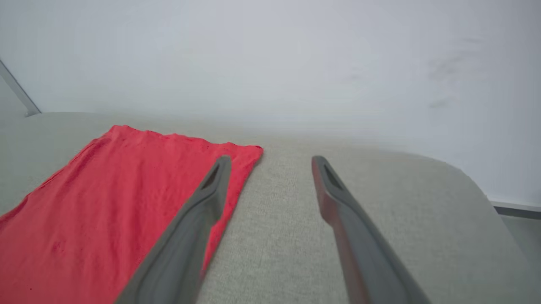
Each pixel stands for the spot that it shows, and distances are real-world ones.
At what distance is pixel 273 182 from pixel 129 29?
0.571 metres

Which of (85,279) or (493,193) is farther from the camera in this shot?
(493,193)

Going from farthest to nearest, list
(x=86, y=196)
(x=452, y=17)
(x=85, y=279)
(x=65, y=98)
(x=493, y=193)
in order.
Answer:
1. (x=65, y=98)
2. (x=493, y=193)
3. (x=452, y=17)
4. (x=86, y=196)
5. (x=85, y=279)

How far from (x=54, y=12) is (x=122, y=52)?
0.234 meters

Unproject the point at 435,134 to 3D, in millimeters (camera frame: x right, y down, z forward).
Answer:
(423, -40, 509)

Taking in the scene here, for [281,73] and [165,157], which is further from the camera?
[281,73]

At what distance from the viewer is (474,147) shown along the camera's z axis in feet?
1.643

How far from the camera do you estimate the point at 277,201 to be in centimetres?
29.2

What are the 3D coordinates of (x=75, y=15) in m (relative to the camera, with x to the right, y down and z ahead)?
(-0.546, -0.380, 0.548)

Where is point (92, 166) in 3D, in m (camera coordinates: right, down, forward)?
(-0.312, 0.029, 0.356)

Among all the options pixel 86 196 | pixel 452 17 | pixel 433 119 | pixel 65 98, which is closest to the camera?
pixel 86 196

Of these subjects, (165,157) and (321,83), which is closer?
(165,157)

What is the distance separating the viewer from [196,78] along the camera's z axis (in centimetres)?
57.5

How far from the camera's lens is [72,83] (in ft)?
2.362

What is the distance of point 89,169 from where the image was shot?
0.349m

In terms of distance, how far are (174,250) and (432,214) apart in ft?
1.113

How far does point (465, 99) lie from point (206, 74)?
629mm

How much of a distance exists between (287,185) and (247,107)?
346 millimetres

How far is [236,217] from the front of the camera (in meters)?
0.273

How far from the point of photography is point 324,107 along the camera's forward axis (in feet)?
1.775

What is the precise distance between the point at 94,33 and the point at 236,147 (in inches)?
22.63

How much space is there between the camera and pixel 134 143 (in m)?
0.409

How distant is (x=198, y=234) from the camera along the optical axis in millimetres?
67
